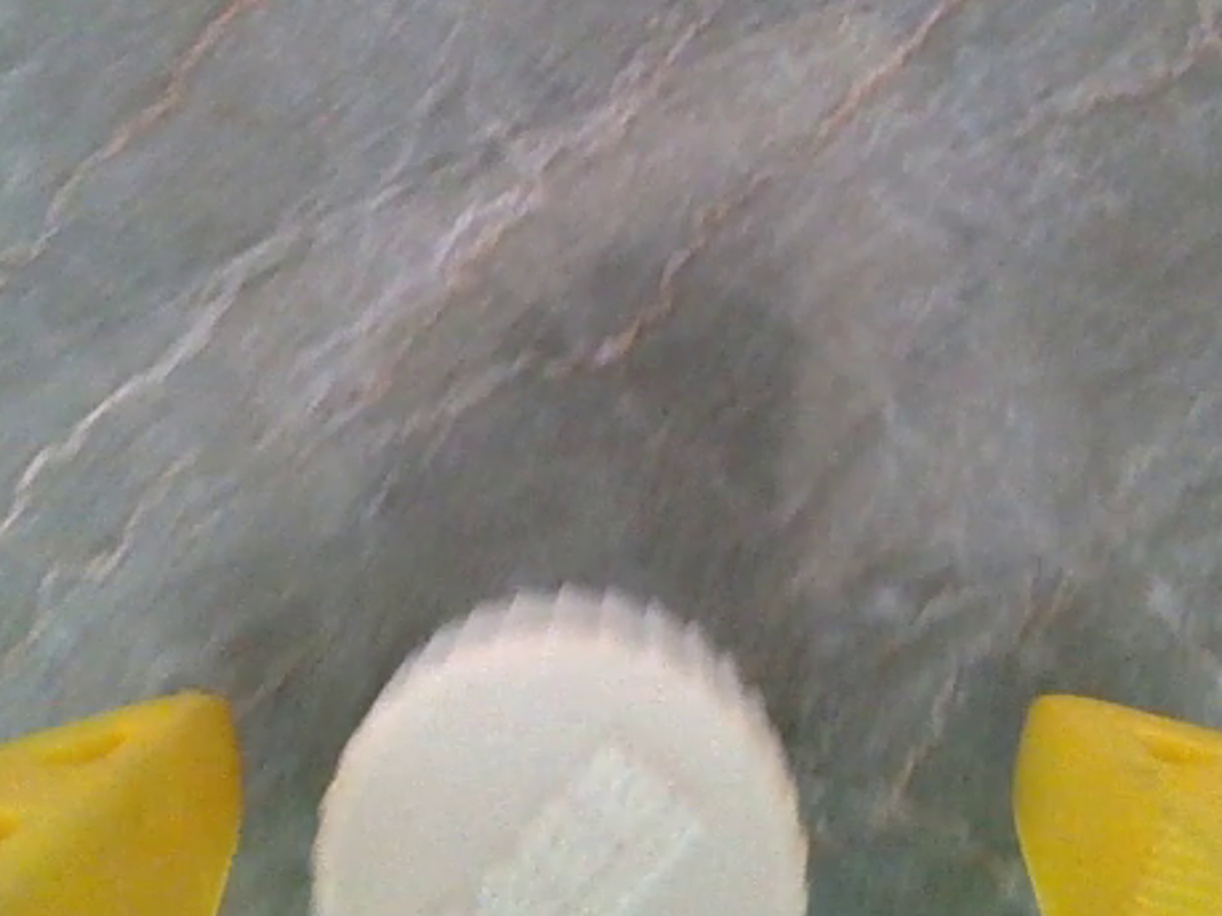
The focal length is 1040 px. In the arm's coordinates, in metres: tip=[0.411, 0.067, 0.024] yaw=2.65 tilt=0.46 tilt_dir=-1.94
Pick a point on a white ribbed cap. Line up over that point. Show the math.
White ribbed cap: pixel (563, 805)
Where the gripper would land: (629, 747)
Offset right in the image: about -0.005 m
Offset up in the image: about -0.003 m
Image right, in the arm's axes = (cos(yaw), sin(yaw)) = (cos(2.65), sin(2.65)) = (-0.882, 0.472)
Image up, in the arm's axes = (-sin(yaw), cos(yaw)) = (-0.472, -0.882)
Move = offset right * image right + offset up * image up = -0.005 * (-0.882, 0.472) + (-0.003) * (-0.472, -0.882) = (0.006, 0.000) m
Goal = tip + move = (0.411, 0.067) + (0.006, 0.000) = (0.417, 0.067) m
Distance to move = sqrt(0.006^2 + 0.000^2) = 0.006 m
Lined up before the move (within 0.02 m)? 0.006 < 0.02, so yes
